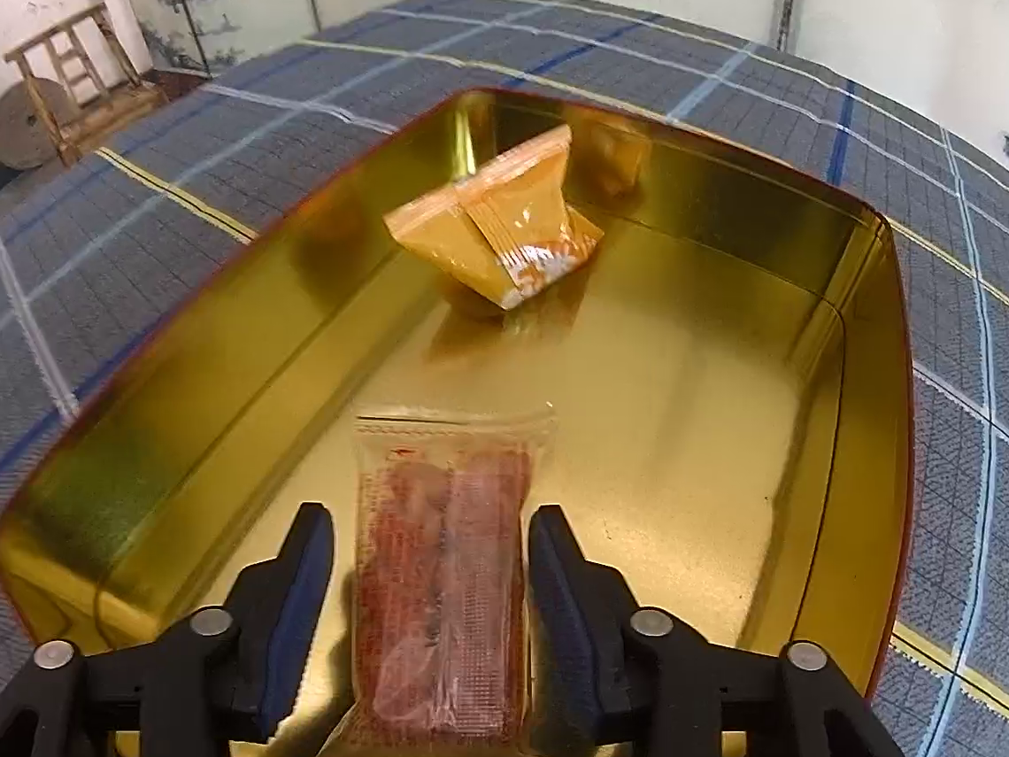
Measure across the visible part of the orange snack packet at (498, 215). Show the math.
Physical size ≈ 4.5 cm
Opposite edges: (476, 173), (538, 291)
Size in the image = √((538 - 476)² + (291 - 173)²) = 133 px
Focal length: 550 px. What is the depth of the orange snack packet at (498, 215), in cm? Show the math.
Distance = focal length × physical size / size in the image = 550 × 4.5 / 133 = 18.6 cm
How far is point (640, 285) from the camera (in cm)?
19.3
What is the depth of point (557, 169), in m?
0.172
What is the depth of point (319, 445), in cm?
16.6
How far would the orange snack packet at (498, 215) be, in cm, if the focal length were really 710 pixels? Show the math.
Distance = focal length × physical size / size in the image = 710 × 4.5 / 133 = 24.0 cm
